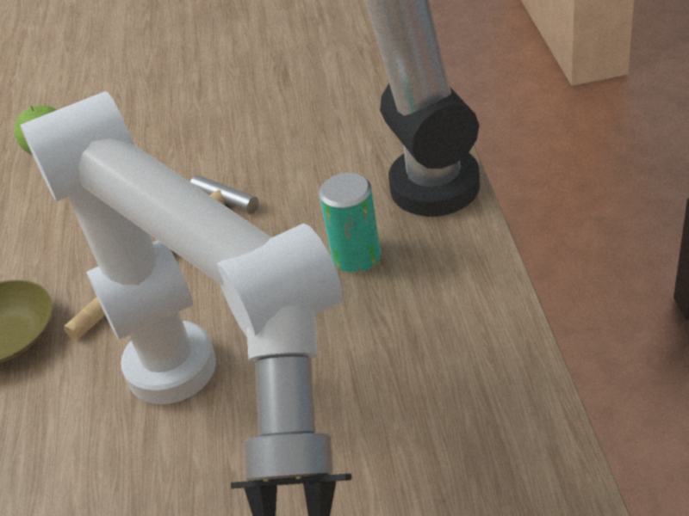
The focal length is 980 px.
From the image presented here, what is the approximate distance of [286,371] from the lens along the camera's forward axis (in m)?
0.88

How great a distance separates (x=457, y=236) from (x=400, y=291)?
12.2cm

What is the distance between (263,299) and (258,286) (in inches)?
0.48

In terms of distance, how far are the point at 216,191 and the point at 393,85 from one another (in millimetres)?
322

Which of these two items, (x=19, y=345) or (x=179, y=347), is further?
(x=19, y=345)

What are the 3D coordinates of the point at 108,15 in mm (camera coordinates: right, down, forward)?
(-457, -472, 1892)

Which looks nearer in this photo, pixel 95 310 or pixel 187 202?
pixel 187 202

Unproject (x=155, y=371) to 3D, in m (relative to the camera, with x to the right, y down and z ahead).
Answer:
(-0.223, 0.134, 1.152)

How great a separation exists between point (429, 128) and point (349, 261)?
0.20m

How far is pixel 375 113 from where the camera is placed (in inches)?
60.47

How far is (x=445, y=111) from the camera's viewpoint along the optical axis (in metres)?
1.23

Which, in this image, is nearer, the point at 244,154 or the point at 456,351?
the point at 456,351

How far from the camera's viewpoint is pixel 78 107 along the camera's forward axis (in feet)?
3.19

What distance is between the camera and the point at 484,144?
2.92m

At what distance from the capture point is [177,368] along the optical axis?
1.15 meters

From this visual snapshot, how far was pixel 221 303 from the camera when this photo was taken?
1.27 m

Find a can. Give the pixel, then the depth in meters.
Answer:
[350, 222], 1.215 meters

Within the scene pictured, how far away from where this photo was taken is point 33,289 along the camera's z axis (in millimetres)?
1301
